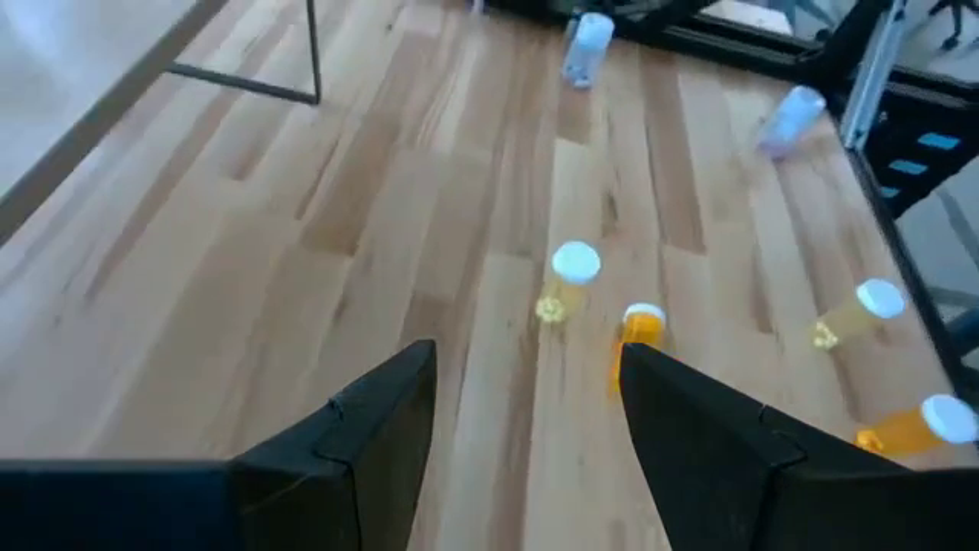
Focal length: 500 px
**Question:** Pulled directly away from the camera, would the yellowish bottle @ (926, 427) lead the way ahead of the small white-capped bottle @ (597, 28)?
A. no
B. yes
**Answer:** A

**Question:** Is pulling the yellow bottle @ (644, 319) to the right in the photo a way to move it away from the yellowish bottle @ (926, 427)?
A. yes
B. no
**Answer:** B

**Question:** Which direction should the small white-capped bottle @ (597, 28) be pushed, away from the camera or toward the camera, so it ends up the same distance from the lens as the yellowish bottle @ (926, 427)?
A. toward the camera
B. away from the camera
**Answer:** A

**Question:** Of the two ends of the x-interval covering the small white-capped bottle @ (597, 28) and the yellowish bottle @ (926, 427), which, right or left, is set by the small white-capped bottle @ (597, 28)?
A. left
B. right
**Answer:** A

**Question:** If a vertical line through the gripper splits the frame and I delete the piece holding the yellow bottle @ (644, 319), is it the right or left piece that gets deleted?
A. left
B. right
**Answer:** B

